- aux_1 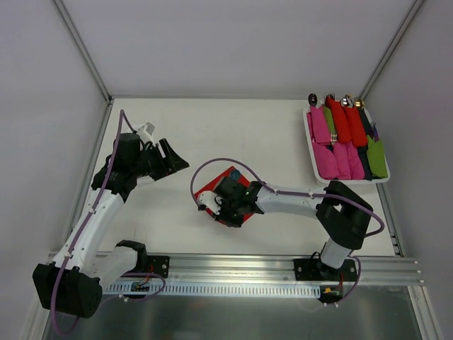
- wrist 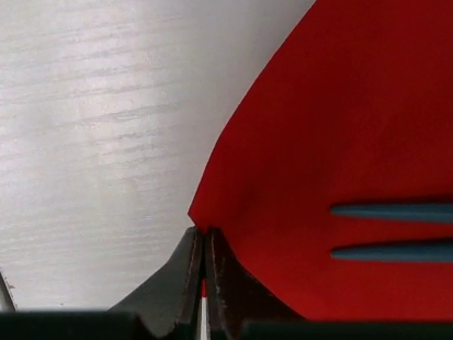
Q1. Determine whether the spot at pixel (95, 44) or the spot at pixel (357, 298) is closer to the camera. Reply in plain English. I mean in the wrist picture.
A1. The spot at pixel (95, 44) is nearer the lens.

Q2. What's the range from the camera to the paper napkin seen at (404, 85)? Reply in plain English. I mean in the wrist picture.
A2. Looks like 13.9 cm.

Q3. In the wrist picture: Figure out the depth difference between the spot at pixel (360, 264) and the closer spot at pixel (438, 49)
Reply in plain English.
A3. Estimated 2.9 cm.

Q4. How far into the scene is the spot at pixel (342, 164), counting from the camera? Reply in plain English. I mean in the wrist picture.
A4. Somewhere near 14.9 cm.

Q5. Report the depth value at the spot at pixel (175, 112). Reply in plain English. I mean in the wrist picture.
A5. I'd estimate 14.9 cm.

